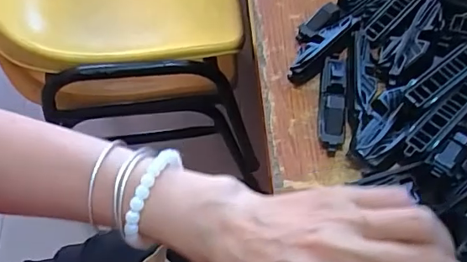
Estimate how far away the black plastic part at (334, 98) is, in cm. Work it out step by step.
Edge pixels: (333, 55), (331, 153)
Actual size: about 7.1 cm
Apparent size = sqrt((333 - 331)^2 + (153 - 55)^2) = 98 px
Focal length: about 480 px
Depth = focal length * actual size / apparent size = 480 * 7.1 / 98 = 34.8 cm
